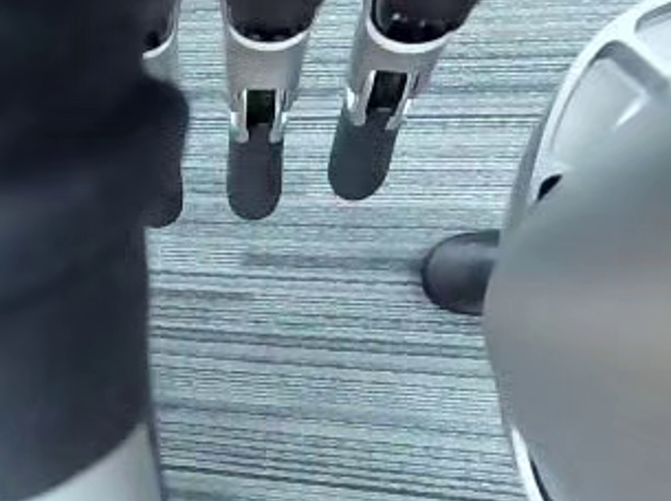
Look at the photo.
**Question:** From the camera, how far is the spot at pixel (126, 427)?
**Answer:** The camera is 5.7cm from the spot at pixel (126, 427).

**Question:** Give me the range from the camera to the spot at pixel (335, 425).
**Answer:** It's roughly 57.9cm from the lens.

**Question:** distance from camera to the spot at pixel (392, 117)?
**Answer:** Approximately 17.8cm.

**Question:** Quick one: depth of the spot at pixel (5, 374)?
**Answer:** About 4.7cm from the camera.

